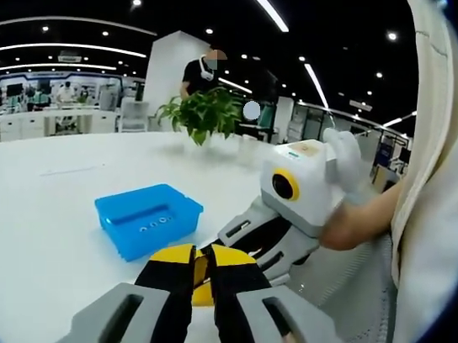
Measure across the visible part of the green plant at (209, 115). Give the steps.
Physical span: about 34.0 cm
Endpoints: (172, 124), (240, 109)
Span in the image = sqrt((240 - 172)^2 + (124 - 109)^2) = 70 px
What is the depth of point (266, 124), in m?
1.976
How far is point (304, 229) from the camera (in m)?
0.122
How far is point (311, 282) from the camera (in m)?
0.204
